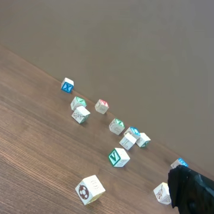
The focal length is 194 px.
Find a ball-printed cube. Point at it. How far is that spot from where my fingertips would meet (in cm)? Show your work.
Where the fingertips would meet: pixel (79, 175), depth ~ 9.5 cm
Ball-printed cube: pixel (89, 189), depth ~ 29.2 cm
Forward = object depth - fingertip depth = 29.2 - 9.5 = 19.7 cm
Right of the fingertips ~ 1.4 cm
Down from the fingertips ~ 9.1 cm
Distance = sqrt(forward**2 + right**2 + down**2) = sqrt(19.7**2 + 1.4**2 + 9.1**2) = 21.7 cm
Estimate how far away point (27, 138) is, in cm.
34.4
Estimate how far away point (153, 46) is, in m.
0.535
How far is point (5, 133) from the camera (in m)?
0.327
